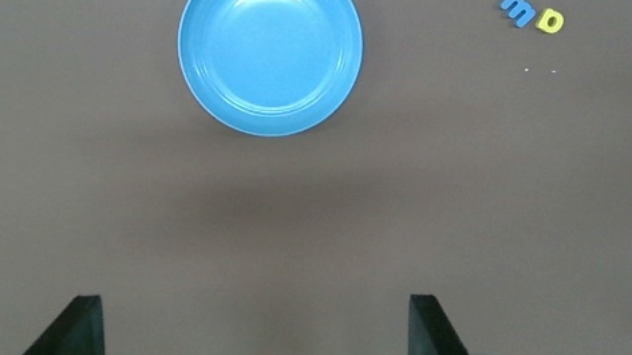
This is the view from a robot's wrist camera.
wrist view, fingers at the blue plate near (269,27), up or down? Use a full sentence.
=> To face the blue plate near (269,27) head-on, the arm should shift in its camera frame up.
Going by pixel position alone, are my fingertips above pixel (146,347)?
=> Yes.
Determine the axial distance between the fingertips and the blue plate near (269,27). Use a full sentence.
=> The blue plate near (269,27) lies ahead of the gripper tips, along the gripper axis, by 42.0 cm.
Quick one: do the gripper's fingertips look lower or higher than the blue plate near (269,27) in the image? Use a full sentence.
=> The gripper's fingertips are lower in the image.
